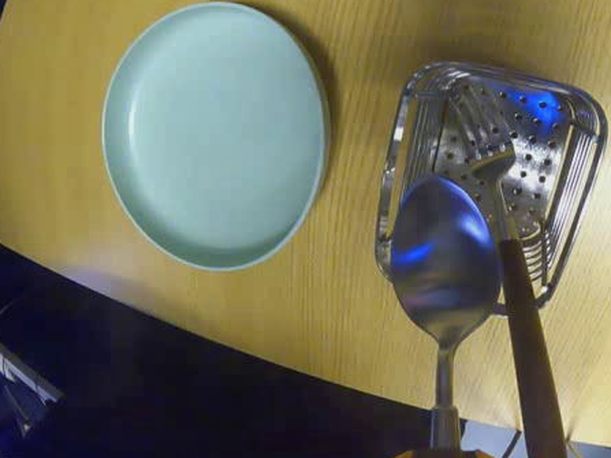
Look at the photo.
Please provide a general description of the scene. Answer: A pale blue-green round plate rests on a table with a curved edge, beside a perforated metal basket. A fork with a dark handle leans in the basket, and a metal spoon appears in the foreground. The area beyond the table's edge is mostly dark.
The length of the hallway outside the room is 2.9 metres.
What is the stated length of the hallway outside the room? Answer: The stated length of the hallway is 2.9 metres.
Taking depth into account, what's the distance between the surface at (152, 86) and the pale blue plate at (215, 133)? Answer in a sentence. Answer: The distance is about 7.8 cm.
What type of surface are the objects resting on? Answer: A light wooden tabletop.
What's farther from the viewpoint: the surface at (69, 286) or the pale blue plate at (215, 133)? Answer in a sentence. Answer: The surface at (69, 286) is deeper.
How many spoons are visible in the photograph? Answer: There is one spoon visible.
